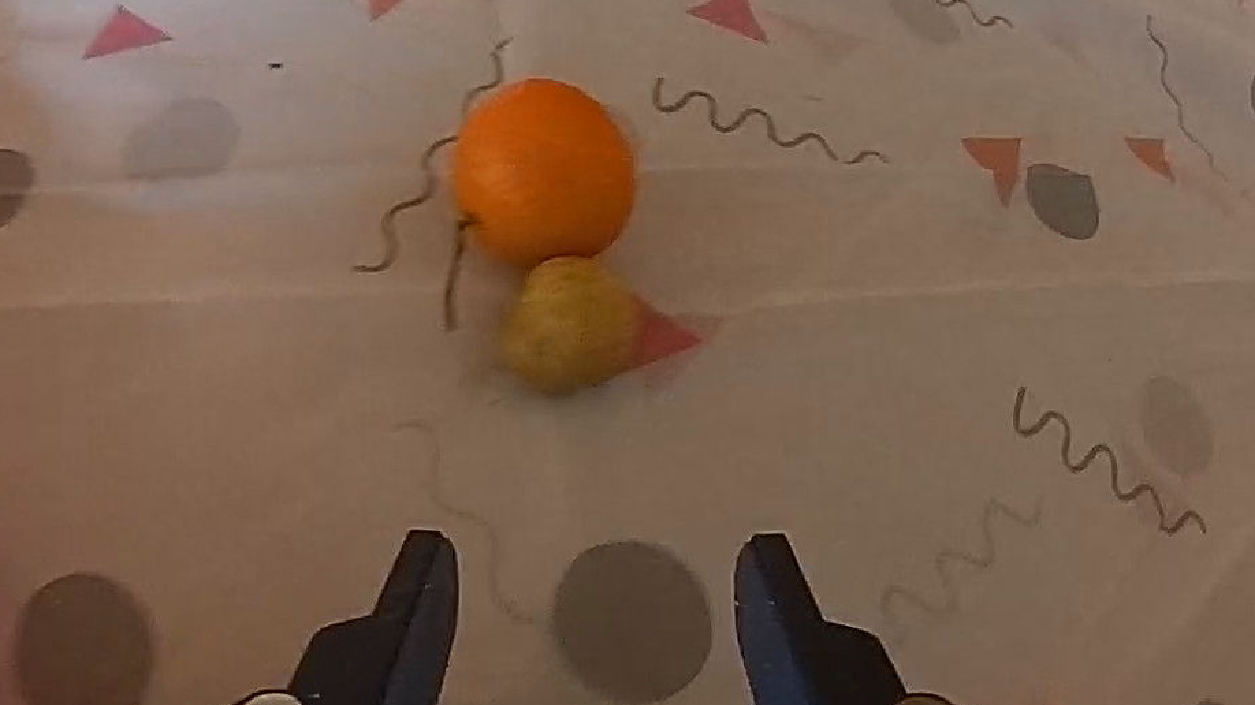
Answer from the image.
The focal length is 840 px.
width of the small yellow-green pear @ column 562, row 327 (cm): 3
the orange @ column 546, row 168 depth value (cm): 17
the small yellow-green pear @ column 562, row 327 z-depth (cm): 16
